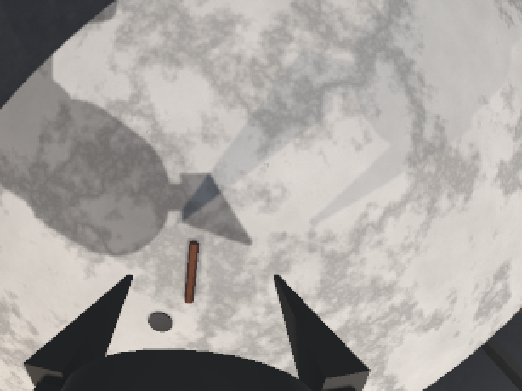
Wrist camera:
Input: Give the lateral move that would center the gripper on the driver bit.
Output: 9 mm to the left
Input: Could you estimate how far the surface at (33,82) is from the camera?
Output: approx. 180 mm
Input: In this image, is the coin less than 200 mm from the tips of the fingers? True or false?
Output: true
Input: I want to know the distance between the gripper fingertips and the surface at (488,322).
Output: approx. 348 mm
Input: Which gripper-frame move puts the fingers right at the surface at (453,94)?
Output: 191 mm to the right; 123 mm up; 27 mm forward
